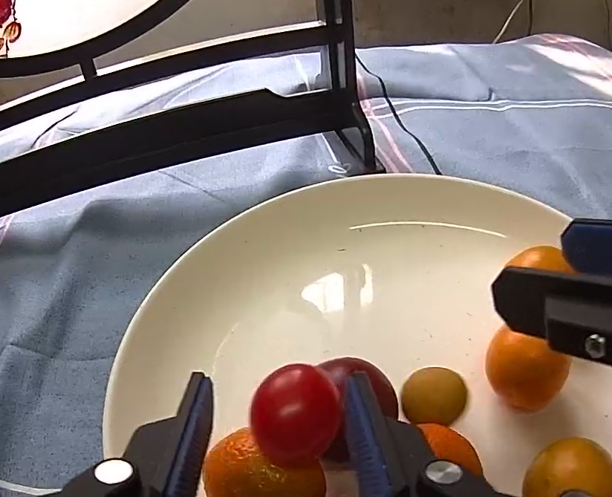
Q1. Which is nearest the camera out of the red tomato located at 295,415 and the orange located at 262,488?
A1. The red tomato

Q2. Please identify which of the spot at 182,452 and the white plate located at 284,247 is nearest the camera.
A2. The spot at 182,452

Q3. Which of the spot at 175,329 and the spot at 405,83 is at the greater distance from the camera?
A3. The spot at 405,83

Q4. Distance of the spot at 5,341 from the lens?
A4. 22.5 cm

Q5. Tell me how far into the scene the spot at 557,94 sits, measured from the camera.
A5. 42.0 cm

